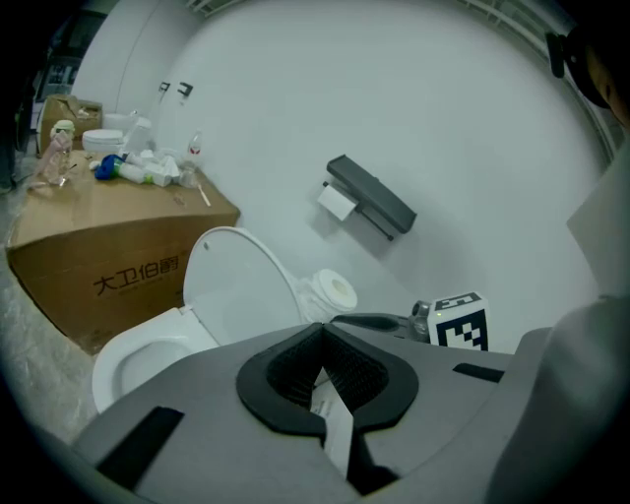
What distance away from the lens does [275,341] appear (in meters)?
0.078

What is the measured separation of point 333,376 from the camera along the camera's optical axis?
0.290ft

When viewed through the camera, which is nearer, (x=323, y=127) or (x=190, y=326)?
(x=190, y=326)

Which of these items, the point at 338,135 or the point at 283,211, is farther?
the point at 283,211

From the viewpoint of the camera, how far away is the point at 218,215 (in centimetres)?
51.2

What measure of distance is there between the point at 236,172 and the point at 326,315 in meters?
0.695

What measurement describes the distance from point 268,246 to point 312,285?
38.9cm

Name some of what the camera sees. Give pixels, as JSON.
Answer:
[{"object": "seat", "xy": [148, 351]}, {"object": "lid", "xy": [236, 285]}]

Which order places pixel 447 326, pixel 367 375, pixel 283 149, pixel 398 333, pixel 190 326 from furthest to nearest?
pixel 283 149 → pixel 190 326 → pixel 398 333 → pixel 447 326 → pixel 367 375

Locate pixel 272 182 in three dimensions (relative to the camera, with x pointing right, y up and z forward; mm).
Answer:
(-184, 269, 534)

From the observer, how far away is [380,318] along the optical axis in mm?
200

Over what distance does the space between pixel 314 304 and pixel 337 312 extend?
0.046 m

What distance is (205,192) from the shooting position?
55.1 centimetres

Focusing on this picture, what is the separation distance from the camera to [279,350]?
2.71 inches

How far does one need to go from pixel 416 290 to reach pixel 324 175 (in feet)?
1.637

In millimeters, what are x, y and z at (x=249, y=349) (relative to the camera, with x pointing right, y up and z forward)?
(-38, -53, 67)

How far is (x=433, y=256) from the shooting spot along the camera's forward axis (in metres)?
0.402

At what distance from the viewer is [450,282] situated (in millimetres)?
395
